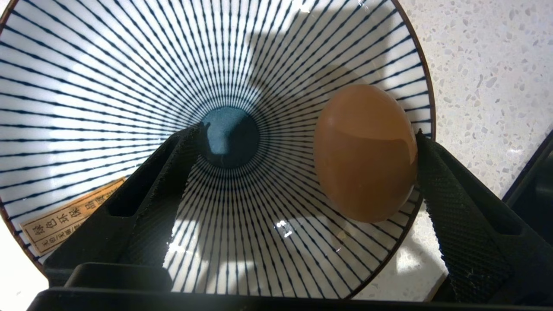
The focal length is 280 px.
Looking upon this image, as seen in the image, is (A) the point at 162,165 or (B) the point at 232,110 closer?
(A) the point at 162,165

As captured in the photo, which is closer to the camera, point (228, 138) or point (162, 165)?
point (162, 165)

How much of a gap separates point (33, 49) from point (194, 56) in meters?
0.064

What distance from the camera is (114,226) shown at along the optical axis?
0.238ft

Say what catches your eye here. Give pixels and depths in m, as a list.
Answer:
- striped plate [108, 64]: 0.128 m
- egg [365, 151]: 0.107 m

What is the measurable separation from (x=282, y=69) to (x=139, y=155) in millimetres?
84

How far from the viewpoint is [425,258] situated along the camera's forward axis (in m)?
0.160

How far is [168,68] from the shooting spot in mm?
137

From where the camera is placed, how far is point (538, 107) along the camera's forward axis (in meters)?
0.161

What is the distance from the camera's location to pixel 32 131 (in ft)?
0.385

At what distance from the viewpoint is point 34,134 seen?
118mm

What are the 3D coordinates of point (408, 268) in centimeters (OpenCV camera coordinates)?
(7.6, 6.5, 15.9)

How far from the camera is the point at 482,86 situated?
0.514 feet

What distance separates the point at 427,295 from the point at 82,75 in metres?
0.213

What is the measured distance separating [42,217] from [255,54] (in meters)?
0.120

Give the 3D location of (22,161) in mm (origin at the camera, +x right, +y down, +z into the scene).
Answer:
(-106, 2, 116)

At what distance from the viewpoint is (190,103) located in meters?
0.143
